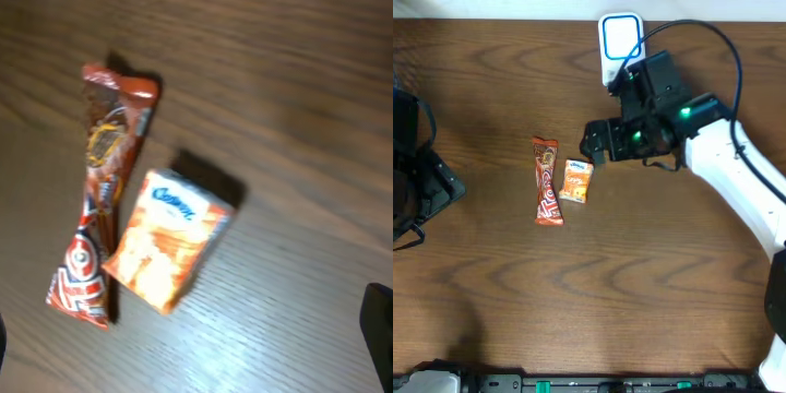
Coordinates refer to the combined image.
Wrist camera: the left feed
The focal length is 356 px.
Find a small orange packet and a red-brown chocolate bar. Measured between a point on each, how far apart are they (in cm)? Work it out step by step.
Small orange packet: at (166, 240), depth: about 19.8 cm
Red-brown chocolate bar: at (100, 207), depth: about 22.8 cm
Gap in the image plane: about 4.6 cm
Depth gap = 22.8 - 19.8 = 3.0 cm
Distance = sqrt(gap in the image plane^2 + depth gap^2) = sqrt(4.6^2 + 3.0^2) = 5.5 cm
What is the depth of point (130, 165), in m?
0.23
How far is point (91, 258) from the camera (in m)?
0.23
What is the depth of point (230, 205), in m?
0.22
